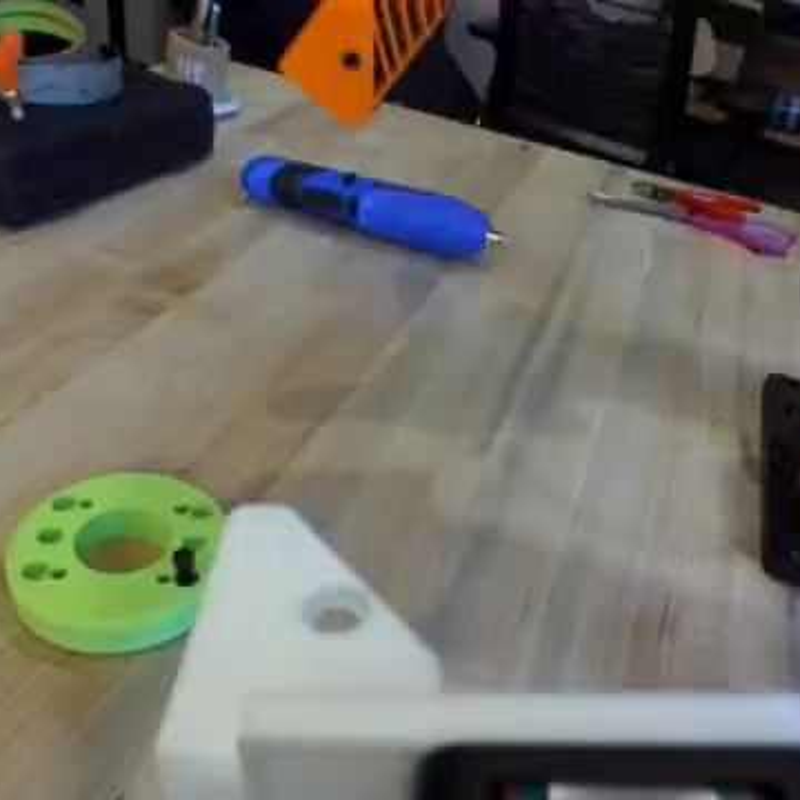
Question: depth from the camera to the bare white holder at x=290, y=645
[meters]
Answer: 0.104m

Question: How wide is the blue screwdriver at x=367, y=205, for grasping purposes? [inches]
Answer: 1.8in

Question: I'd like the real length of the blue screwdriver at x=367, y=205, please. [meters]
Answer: 0.216m

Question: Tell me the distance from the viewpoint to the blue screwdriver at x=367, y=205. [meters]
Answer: 0.633m

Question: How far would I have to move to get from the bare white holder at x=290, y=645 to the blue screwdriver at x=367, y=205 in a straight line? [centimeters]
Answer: 56.3cm

